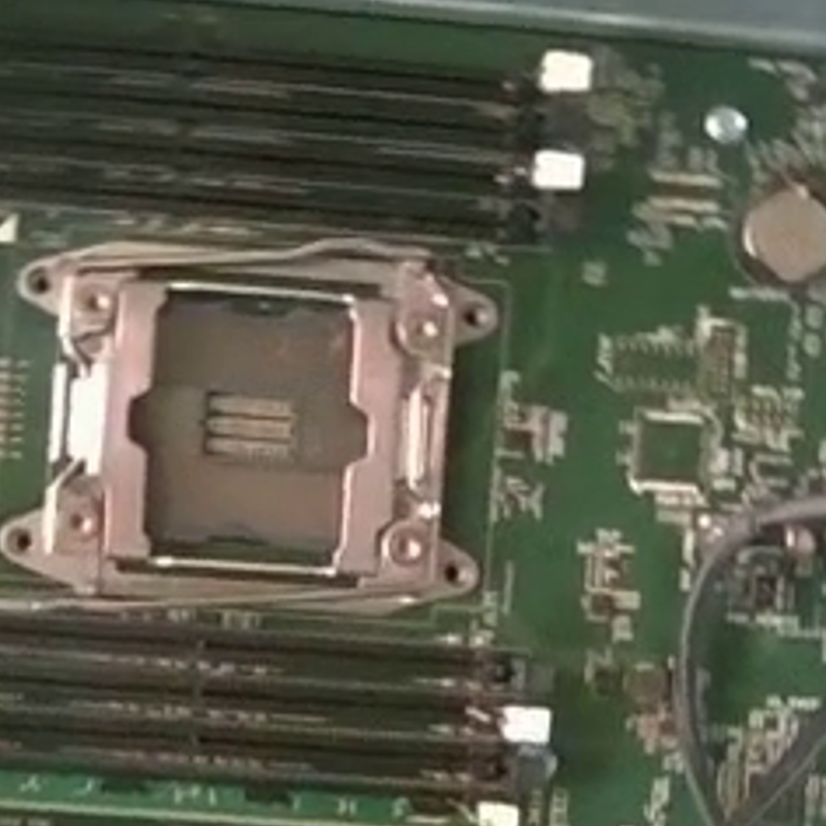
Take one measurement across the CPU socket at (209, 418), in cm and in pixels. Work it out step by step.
Actual size ≈ 8.4 cm
Endpoints: (53, 411), (444, 430)
Apparent size = sqrt((444 - 53)^2 + (430 - 411)^2) = 391 px
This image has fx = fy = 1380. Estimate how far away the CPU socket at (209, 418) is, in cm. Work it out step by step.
Depth = focal length * actual size / apparent size = 1380 * 8.4 / 391 = 29.6 cm
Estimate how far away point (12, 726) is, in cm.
29.6
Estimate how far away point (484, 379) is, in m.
0.30
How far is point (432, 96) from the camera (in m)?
0.30
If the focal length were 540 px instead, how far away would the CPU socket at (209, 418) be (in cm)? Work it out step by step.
Depth = focal length * actual size / apparent size = 540 * 8.4 / 391 = 11.6 cm
